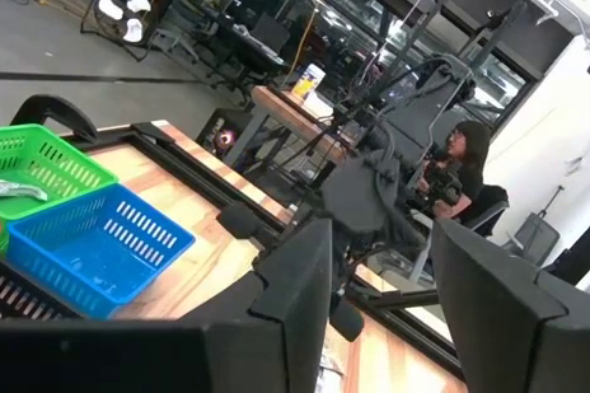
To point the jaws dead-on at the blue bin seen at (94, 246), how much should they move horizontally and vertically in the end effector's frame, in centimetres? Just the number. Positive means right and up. -28.4, -17.4
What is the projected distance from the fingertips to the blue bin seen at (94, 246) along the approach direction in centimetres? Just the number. 28.8
